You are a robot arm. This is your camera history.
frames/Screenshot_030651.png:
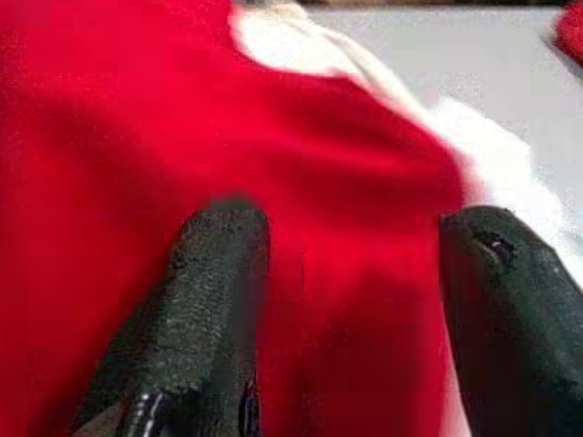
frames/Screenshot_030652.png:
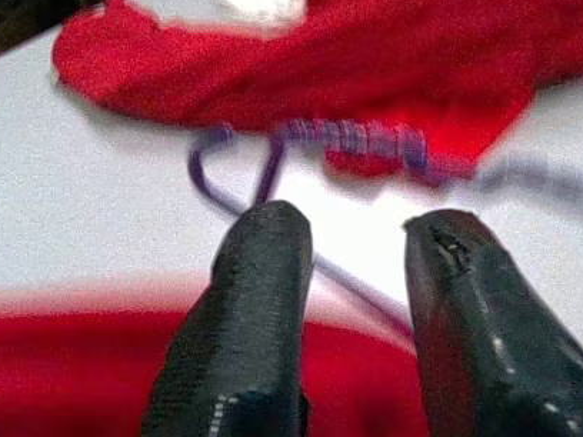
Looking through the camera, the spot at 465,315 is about 6.8 cm away.
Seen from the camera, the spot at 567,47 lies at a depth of 40.0 cm.
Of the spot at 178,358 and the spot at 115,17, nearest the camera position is the spot at 178,358.
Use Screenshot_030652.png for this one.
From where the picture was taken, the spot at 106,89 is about 45.4 cm away.
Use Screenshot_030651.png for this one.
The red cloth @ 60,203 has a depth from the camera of 10.1 cm.
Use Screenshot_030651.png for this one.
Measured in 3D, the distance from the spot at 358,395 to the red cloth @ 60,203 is 6.1 cm.
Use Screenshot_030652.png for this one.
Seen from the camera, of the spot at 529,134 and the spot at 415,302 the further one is the spot at 529,134.
